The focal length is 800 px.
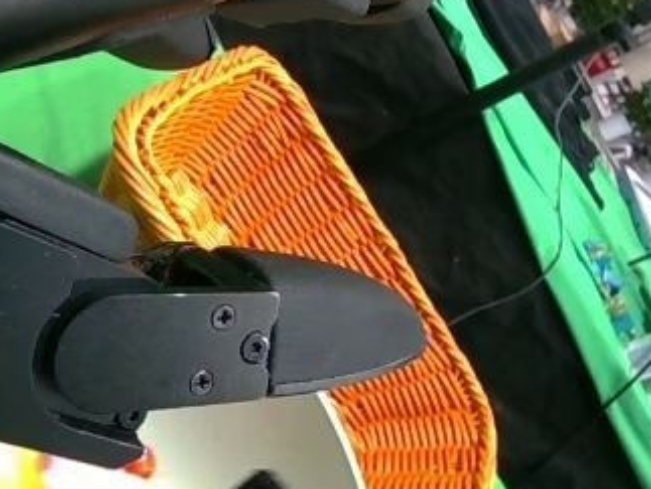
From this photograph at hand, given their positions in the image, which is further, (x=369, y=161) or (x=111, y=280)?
(x=369, y=161)

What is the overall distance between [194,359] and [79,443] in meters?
0.015

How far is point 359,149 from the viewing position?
1.011 m

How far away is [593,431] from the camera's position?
3.223 ft

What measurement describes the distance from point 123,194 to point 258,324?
23.9cm

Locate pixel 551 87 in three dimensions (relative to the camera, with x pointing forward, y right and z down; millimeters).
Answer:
(1289, 364, -255)

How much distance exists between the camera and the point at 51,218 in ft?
0.261

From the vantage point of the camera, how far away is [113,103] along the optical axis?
45.2 centimetres

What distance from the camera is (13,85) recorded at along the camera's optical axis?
1.270 ft

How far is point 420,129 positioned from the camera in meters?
0.961

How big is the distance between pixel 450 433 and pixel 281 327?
0.417 metres

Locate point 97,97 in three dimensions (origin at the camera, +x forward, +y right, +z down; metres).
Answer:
(0.442, -0.130, -0.084)

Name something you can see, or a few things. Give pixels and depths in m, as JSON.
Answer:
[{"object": "basket", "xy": [311, 220], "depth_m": 0.483}]

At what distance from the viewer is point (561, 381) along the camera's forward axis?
98.1 cm

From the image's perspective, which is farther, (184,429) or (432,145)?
(432,145)

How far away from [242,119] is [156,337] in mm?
401

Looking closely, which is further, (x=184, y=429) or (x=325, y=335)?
(x=184, y=429)

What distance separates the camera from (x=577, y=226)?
109.3 centimetres
